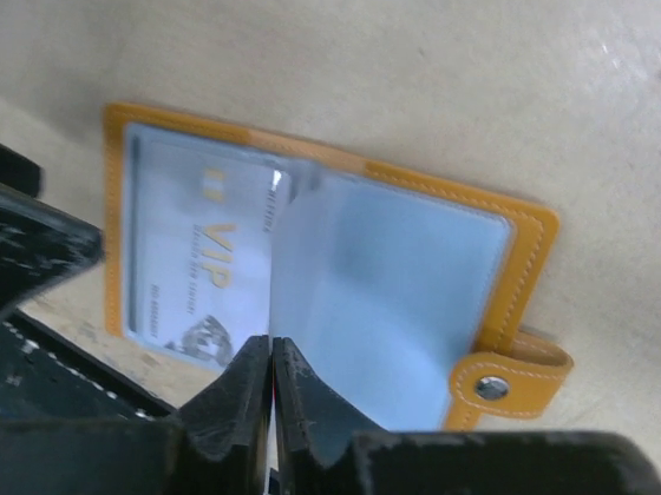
Which of these two is farther away from the gripper's fingertips: the leather cover @ 515,356 or the card holder @ 282,237? -> the leather cover
Looking at this shot, are the fingertips on the left side of the white credit card? Answer yes or no. -> no
Considering only the vertical axis of the image, is the white credit card down or up from the leather cover @ 515,356? -> up
